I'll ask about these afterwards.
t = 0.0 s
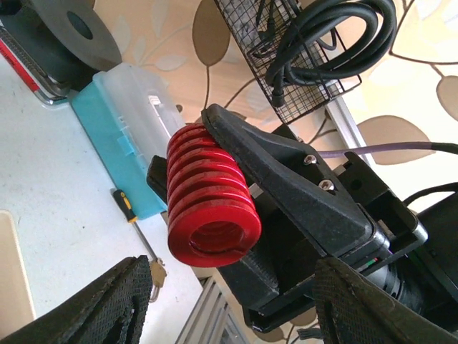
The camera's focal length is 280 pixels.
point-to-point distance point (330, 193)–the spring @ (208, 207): 3 inches
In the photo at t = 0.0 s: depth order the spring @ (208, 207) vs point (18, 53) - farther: Point (18, 53)
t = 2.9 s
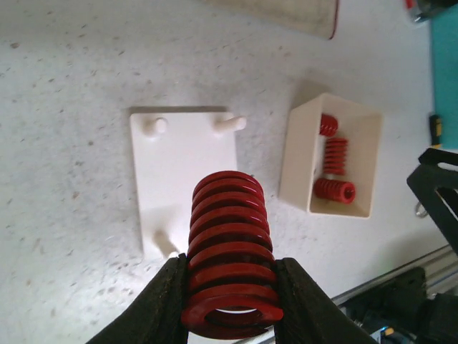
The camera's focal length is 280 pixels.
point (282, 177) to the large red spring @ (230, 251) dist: 12 inches
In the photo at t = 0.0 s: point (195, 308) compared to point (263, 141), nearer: Point (263, 141)
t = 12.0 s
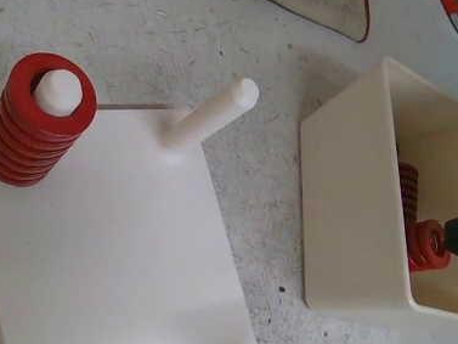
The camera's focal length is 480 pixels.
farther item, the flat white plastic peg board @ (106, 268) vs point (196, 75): Point (196, 75)
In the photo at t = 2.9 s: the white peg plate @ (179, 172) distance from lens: 12 inches
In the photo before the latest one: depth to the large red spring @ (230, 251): 3 inches
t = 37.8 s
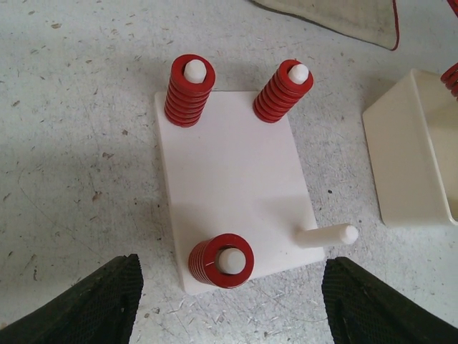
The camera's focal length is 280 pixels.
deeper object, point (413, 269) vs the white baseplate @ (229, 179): Point (413, 269)
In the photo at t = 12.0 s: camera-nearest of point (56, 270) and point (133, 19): Point (56, 270)
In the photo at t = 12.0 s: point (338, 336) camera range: 12 inches
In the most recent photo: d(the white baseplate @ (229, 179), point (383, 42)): 12 inches
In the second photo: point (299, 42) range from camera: 16 inches
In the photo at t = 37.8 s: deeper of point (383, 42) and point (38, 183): Point (383, 42)
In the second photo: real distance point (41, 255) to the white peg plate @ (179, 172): 6 inches
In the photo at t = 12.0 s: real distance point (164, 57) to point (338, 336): 8 inches
